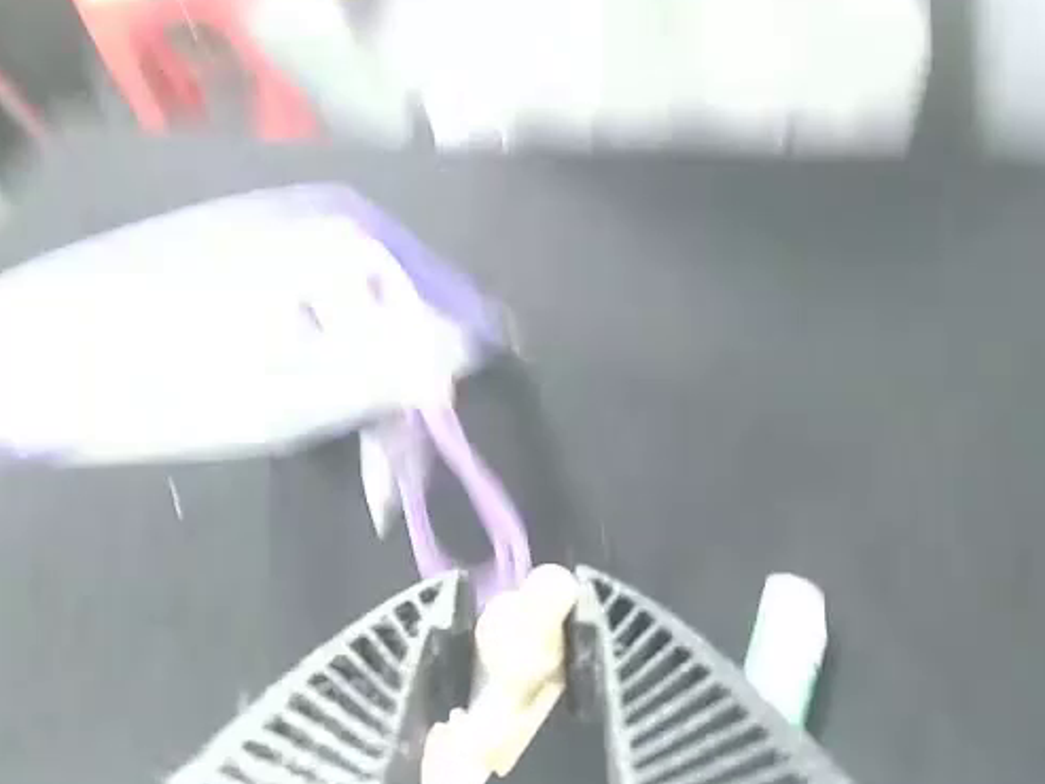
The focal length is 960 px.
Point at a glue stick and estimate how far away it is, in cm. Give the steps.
Position in the image: (787, 645)
Edge pixels: (751, 639), (825, 658)
Size in the image = √((825 - 751)² + (658 - 639)²) = 76 px
True size ≈ 2.4 cm
Distance from the camera = focal length × true size / size in the image = 960 × 2.4 / 76 = 30.3 cm
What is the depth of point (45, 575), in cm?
45.4
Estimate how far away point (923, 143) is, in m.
0.427
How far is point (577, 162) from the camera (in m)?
0.495
